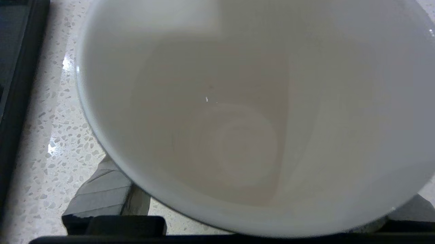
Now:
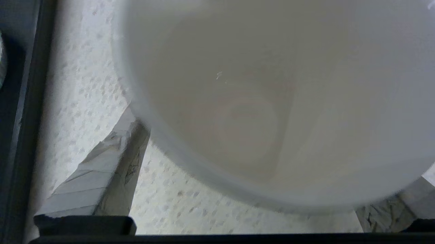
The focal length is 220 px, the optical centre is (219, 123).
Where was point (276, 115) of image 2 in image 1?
[252, 169]
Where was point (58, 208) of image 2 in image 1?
on the gripper
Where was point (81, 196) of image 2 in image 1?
on the gripper
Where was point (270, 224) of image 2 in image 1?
out of view
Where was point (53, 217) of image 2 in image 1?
on the gripper
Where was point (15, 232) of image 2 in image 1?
out of view
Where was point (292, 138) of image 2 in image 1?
[267, 197]
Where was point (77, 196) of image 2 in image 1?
on the gripper
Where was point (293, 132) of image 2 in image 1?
[268, 191]
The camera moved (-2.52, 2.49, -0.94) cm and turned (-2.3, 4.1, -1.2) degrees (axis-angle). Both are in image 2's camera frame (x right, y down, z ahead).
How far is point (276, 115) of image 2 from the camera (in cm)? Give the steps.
Match in image 1: (252, 169)
Lens distortion: small
Without the rotation = (252, 169) rotated by (2.3, -4.1, 1.2) degrees = (235, 160)
Disparity in y = 160 - 115 = 45 px
Pixels from centre = 160 - 123 = 37 px
Depth = (focal length × move down - pixels from centre × move ahead) / disparity = (220 × 2.49 - 37 × (-0.94)) / 45 = (547.8 - (-34.78)) / 45 = 582.58 / 45 = 12.9 cm
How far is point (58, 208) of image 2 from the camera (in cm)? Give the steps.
Match in image 1: it moves with the camera, so can't triangulate
Depth by eye ≈ 6.4 cm
